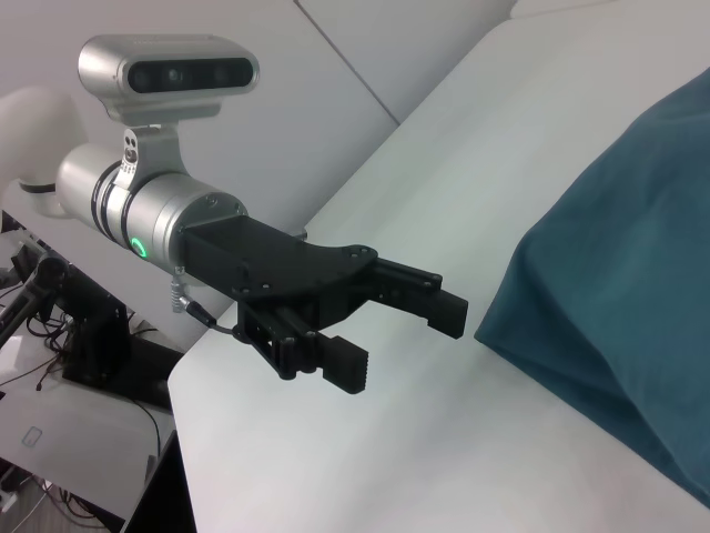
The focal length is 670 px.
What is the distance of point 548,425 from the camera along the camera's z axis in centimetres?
35.1

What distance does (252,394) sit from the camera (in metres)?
0.616

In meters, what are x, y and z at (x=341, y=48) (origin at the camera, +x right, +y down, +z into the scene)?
(-0.025, -0.263, 0.804)

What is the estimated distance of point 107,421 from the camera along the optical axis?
2.035 metres

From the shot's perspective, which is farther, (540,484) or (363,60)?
(363,60)

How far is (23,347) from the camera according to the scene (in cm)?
198.2

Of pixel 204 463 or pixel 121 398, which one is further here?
pixel 121 398

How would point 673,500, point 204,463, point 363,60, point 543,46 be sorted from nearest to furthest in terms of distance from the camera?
1. point 673,500
2. point 204,463
3. point 543,46
4. point 363,60

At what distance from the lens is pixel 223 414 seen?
2.067ft

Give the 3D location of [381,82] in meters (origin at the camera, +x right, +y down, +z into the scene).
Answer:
(0.024, -0.231, 0.836)

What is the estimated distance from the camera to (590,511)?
0.302m

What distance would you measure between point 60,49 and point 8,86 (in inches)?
2.52

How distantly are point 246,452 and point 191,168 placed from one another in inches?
14.58

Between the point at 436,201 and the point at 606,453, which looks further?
the point at 436,201

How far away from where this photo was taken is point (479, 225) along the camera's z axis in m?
0.536

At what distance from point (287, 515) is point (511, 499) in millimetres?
181

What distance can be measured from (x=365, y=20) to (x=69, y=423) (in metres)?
1.656

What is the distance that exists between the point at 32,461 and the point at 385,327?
1846 mm

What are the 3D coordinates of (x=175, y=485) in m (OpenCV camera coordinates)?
(-0.187, 0.218, 0.681)

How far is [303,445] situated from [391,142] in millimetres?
429

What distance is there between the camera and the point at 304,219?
0.865 meters

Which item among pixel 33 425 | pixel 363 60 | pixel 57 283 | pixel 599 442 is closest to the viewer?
pixel 599 442

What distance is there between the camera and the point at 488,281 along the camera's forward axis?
476 millimetres
